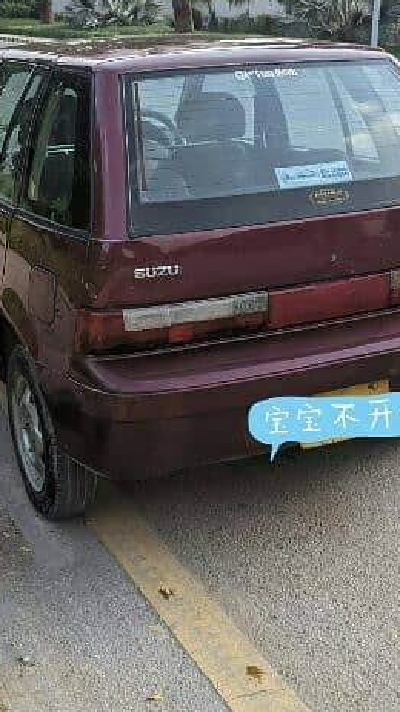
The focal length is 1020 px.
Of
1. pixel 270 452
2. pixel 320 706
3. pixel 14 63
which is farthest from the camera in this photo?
pixel 14 63

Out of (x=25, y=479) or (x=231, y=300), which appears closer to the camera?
(x=231, y=300)

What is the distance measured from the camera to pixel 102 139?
292 cm

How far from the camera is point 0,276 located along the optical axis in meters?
3.50

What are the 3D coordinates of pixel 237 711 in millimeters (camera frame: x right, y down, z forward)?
(93, 871, 2612)

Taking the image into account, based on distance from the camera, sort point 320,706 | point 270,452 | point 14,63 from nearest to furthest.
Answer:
point 320,706 < point 270,452 < point 14,63

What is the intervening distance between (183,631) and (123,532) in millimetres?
586

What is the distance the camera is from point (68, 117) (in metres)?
3.16

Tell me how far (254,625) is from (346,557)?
17.7 inches

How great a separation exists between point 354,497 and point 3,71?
208 cm

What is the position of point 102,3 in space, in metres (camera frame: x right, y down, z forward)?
(-4.02, -14.41, 40.78)

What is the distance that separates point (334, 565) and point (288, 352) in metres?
0.70

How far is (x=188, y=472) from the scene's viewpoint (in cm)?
379

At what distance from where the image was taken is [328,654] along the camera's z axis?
2.82 meters

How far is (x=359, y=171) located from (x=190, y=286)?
744mm

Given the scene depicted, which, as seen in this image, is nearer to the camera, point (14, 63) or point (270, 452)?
point (270, 452)

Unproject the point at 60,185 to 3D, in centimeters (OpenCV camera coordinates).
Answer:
(-43, -52, 311)

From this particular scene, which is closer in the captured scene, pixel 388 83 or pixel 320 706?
pixel 320 706

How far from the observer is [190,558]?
328cm

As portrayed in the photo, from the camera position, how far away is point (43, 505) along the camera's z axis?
3486 millimetres

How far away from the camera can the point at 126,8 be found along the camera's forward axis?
4079 cm

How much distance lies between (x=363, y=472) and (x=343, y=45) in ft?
5.11

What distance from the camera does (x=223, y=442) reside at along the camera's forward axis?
3.00 metres
